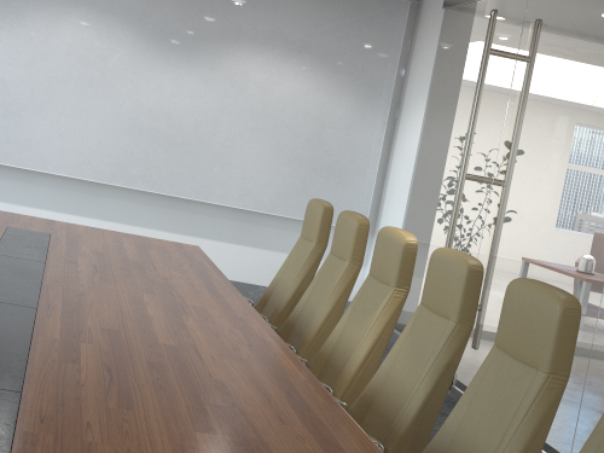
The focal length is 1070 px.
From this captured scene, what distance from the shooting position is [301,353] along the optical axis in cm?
568

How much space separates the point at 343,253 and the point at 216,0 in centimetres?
562

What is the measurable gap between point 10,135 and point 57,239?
4638 millimetres

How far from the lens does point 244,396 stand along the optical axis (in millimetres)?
3384

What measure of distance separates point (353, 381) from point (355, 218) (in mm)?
1163

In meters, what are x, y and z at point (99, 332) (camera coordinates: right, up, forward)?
(-0.73, -0.38, 3.87)

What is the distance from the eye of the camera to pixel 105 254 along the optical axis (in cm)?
603

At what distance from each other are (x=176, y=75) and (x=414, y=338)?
686 cm

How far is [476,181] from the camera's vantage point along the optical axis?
885cm

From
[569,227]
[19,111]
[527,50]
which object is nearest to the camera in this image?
[569,227]

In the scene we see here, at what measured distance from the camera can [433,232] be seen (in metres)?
9.77

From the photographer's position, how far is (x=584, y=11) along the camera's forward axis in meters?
7.59

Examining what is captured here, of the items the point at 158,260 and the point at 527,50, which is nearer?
the point at 158,260

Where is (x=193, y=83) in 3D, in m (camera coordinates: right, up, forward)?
(-1.10, 1.46, 10.85)

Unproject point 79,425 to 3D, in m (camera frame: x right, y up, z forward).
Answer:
(-0.56, -0.50, 2.70)

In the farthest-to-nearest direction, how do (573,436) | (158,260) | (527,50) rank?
(527,50)
(573,436)
(158,260)

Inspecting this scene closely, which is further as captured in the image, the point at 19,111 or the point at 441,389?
the point at 19,111

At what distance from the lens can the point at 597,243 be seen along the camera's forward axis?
6904 mm

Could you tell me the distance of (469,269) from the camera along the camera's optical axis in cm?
421

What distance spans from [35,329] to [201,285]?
6.28 feet

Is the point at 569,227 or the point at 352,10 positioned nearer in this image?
the point at 569,227

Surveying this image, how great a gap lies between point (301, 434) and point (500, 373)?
90 centimetres

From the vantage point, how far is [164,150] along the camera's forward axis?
35.6 feet
